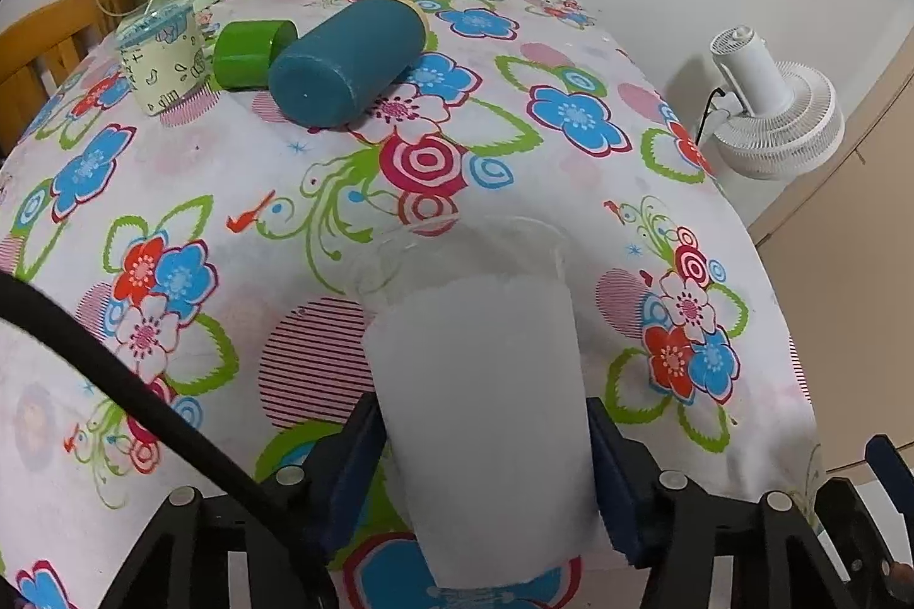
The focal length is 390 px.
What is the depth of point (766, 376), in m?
0.182
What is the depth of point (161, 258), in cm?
14.5
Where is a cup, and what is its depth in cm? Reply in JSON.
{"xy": [484, 416], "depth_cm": 8.9}
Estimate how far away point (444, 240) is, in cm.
18.0
